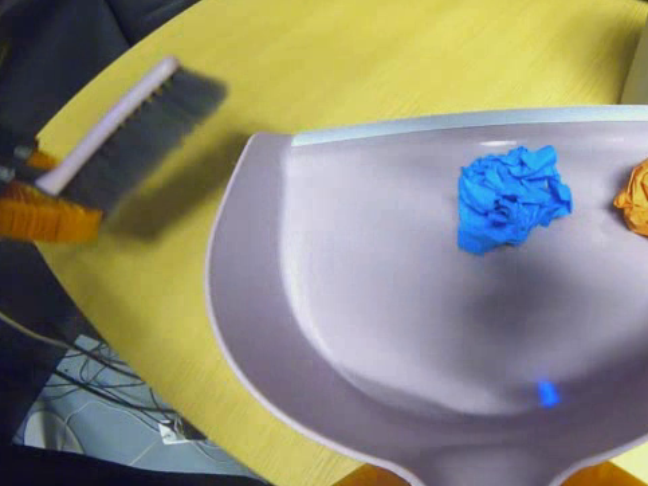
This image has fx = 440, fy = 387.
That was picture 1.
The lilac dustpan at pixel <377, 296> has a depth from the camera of 16.8 cm.
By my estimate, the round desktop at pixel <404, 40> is 33.4 cm from the camera.
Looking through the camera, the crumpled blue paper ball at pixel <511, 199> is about 15.3 cm away.
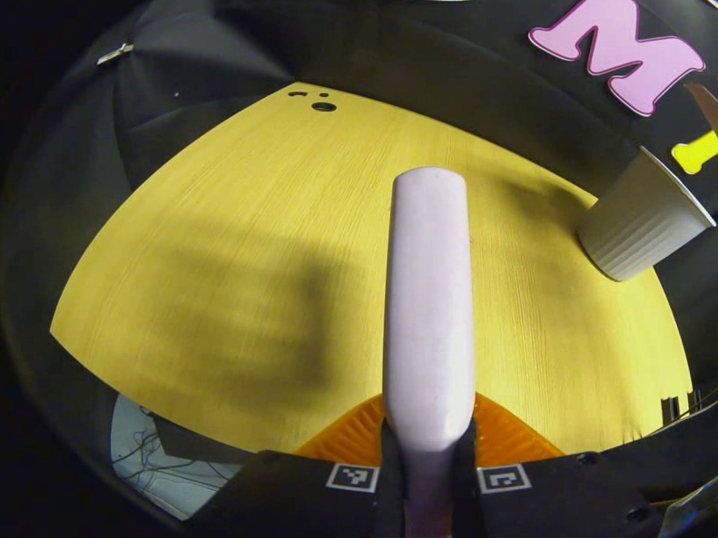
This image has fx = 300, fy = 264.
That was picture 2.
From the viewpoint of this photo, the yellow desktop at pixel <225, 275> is 26.1 cm away.
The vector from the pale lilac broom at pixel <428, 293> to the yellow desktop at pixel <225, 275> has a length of 21.8 cm.
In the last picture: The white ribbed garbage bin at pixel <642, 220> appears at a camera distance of 27.9 cm.
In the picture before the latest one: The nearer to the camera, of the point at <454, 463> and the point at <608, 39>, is the point at <454, 463>.
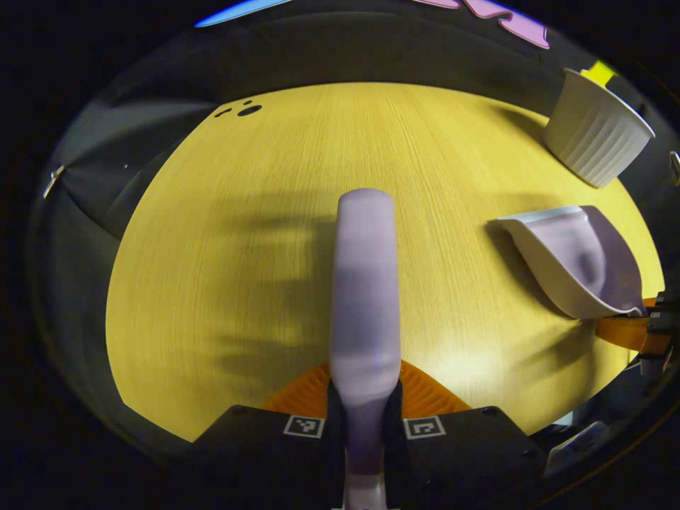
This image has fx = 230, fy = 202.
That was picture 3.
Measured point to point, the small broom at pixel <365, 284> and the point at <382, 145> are 20.6 cm apart.
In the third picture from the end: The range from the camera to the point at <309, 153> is 20.0 cm.
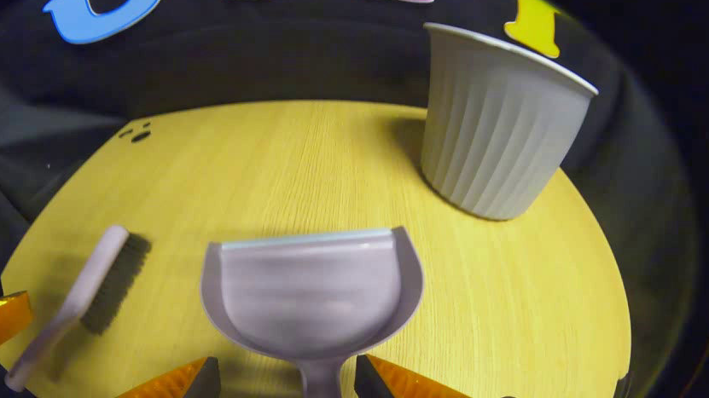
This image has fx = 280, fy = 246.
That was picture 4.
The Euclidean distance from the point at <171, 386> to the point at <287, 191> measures 24.5 cm.
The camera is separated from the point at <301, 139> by 38.8 cm.
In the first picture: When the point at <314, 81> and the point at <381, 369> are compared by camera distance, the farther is the point at <314, 81>.
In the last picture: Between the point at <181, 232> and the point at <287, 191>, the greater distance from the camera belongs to the point at <287, 191>.
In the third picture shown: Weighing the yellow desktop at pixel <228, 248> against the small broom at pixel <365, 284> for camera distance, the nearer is the small broom.
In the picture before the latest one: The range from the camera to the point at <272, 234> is 19.7 cm.
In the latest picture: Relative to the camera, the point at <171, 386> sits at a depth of 7.0 cm.
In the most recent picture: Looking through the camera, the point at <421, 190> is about 31.6 cm away.
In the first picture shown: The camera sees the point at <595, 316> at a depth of 12.8 cm.
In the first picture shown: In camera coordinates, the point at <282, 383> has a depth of 13.8 cm.
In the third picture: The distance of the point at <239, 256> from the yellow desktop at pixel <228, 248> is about 1.8 cm.
